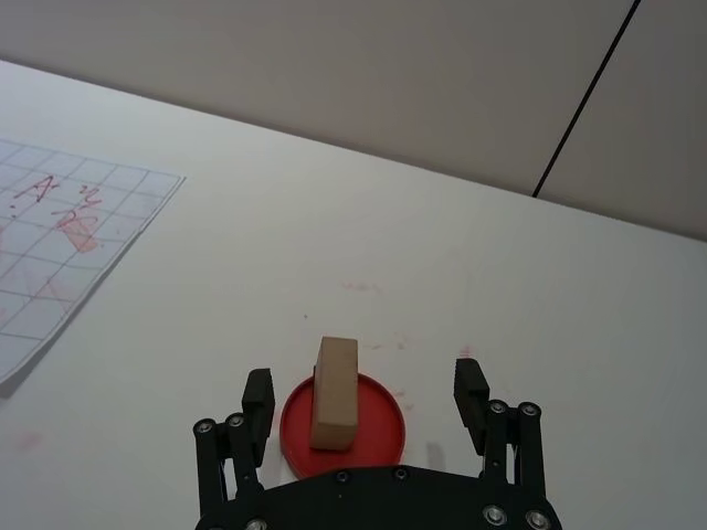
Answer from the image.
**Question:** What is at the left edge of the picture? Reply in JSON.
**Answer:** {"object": "sheet of paper with a grid and red markings"}

**Question:** Planning a pinch grasp: is the object near x=334, y=391 narrower than the 10 mm finger gap? True or false?
**Answer:** false

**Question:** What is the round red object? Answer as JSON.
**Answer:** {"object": "shallow dish"}

**Question:** Which is the more faraway one, the object near x=334, y=391 or the worktop near x=222, y=232?
**Answer:** the worktop

**Question:** What would the object near x=334, y=391 measure tip to tip?
**Answer:** 55 mm

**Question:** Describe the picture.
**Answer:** A black gripper is open over a white surface, with a tan block resting on a round red dish between its fingers and a marked grid sheet off to the left.

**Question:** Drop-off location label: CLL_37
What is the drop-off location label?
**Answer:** The drop-off location label is CLL_37.

